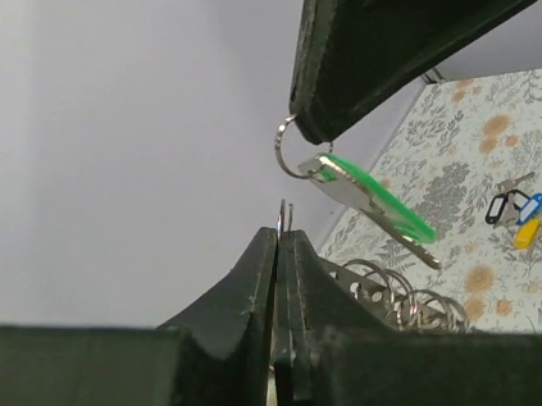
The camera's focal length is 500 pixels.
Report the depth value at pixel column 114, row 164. 75.9 centimetres.
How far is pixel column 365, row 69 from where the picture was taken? 12.9 centimetres.
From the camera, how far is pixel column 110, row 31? 73.7 centimetres.
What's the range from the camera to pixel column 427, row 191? 79.0 centimetres.
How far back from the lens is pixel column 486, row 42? 86.0 centimetres.
